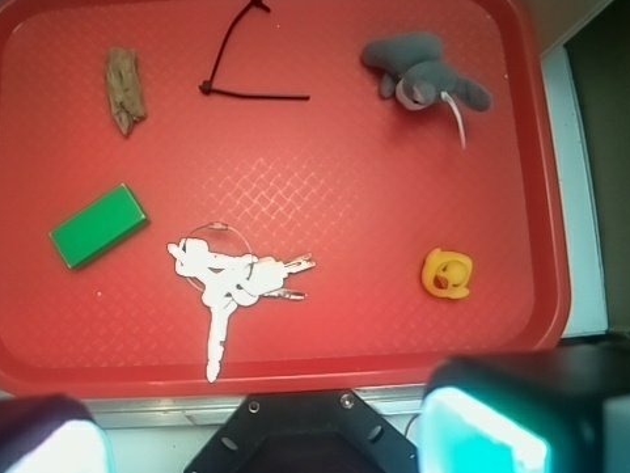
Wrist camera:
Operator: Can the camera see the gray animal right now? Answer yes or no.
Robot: yes
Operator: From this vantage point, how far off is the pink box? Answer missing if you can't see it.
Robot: missing
